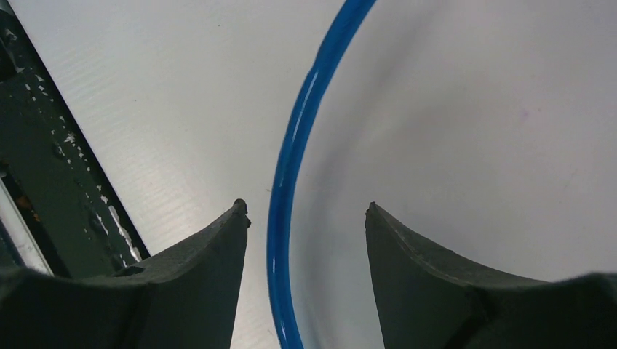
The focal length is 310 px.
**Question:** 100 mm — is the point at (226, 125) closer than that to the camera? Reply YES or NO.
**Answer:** NO

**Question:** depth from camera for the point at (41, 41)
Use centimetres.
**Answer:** 19.7 cm

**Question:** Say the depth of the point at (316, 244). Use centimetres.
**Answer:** 19.6 cm

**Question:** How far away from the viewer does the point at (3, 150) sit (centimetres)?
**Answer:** 18.7 cm

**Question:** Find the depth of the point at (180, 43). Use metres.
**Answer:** 0.201 m

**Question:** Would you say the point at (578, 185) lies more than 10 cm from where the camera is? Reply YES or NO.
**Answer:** YES

